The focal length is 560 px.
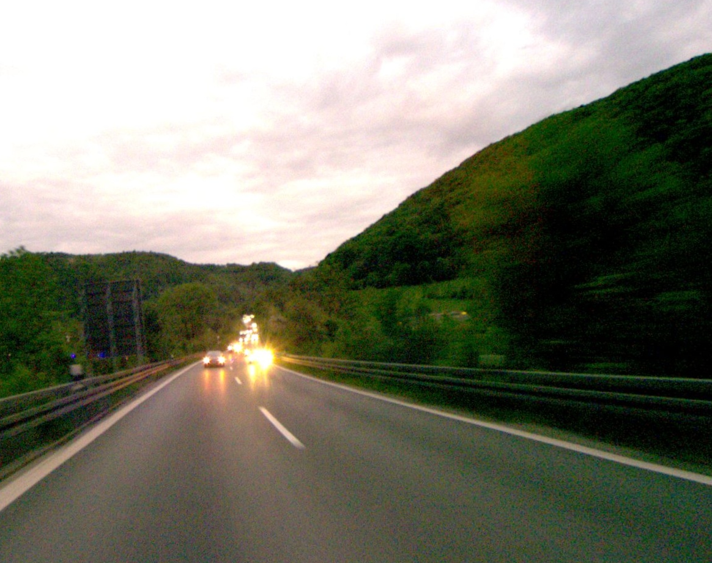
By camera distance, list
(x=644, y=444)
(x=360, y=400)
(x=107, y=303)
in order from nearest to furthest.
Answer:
(x=644, y=444) < (x=360, y=400) < (x=107, y=303)

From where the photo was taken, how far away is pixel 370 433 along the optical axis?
38.3 ft

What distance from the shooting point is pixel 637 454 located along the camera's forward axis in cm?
925

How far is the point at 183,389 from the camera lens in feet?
77.4

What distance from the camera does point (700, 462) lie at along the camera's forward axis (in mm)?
8487

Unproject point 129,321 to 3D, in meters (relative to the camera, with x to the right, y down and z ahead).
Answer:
(-16.26, 2.60, 38.02)

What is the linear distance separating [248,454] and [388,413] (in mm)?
6872

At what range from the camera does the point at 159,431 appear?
11043 mm

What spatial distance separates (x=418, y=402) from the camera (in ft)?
56.5

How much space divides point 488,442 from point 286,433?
3768 millimetres

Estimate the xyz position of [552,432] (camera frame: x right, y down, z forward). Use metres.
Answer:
(3.44, 2.83, 11.41)

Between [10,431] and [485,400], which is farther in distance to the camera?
[485,400]

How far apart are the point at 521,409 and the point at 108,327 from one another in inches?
1304

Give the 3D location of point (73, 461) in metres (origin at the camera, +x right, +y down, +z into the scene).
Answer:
(-4.40, 2.80, 7.80)

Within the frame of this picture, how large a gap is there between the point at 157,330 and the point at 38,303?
131 feet

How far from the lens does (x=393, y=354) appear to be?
92.6 ft

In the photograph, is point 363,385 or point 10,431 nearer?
point 10,431

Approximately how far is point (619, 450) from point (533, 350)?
606 centimetres

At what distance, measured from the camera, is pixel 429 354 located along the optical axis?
84.8 ft

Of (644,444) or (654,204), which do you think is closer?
(644,444)

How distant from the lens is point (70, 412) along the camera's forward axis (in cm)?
1010

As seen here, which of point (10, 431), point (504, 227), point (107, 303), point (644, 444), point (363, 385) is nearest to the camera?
point (10, 431)

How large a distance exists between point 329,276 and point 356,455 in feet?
228
